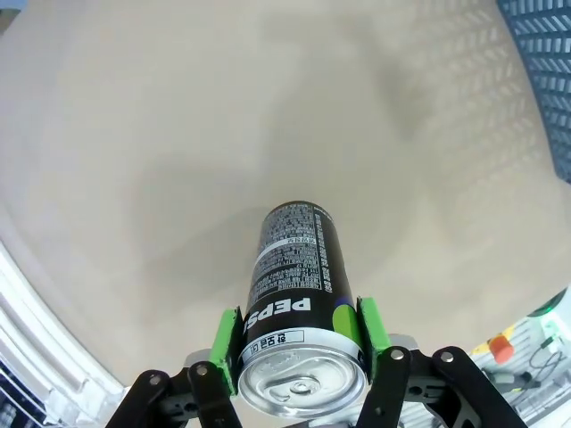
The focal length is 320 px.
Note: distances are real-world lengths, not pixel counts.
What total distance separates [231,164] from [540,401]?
99.1 centimetres

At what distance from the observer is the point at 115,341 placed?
13.15 inches

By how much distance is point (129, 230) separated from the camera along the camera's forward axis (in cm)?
27.3

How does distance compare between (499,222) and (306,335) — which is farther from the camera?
(499,222)

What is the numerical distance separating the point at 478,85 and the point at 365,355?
0.236 meters

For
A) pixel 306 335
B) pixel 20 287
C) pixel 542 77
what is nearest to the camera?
pixel 306 335

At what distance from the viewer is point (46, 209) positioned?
0.263 meters

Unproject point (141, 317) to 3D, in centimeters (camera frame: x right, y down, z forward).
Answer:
(-16.4, 9.5, 31.6)

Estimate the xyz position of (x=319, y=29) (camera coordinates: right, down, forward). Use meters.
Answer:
(0.021, -0.149, 0.208)

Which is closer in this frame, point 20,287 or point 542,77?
point 542,77

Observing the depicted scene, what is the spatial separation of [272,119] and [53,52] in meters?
0.218

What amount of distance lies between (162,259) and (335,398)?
0.716 ft

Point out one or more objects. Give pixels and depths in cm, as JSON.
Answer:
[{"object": "can", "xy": [292, 267], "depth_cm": 15.1}]

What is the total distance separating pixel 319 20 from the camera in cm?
20.5

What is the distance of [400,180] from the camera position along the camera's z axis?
10.09 inches

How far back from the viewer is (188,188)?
0.846 feet

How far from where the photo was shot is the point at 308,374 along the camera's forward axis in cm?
11.7

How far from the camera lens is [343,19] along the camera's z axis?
204mm
